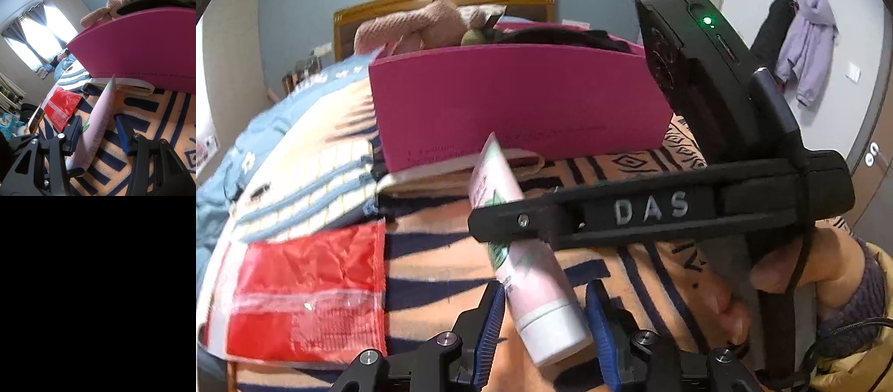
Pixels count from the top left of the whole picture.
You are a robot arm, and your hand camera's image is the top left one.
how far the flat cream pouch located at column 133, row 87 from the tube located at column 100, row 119 2.8 inches
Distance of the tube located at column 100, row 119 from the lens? 4.2 inches
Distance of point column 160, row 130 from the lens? 3.4 inches
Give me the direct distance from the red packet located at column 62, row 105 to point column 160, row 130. 7.7 inches
